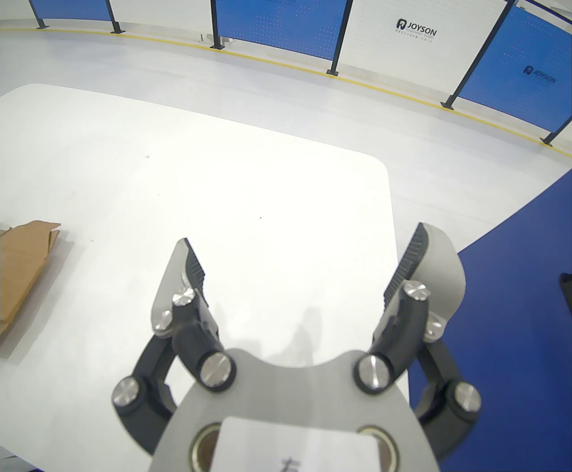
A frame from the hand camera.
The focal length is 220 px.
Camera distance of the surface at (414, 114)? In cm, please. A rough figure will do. ~232 cm.
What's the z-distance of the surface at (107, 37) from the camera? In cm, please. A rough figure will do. ~253 cm.
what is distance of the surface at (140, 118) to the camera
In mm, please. ~462 mm.
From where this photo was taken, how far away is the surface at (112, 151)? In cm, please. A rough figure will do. ~39 cm.
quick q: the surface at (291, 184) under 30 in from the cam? Yes.
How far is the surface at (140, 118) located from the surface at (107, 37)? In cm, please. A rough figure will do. ~368 cm.
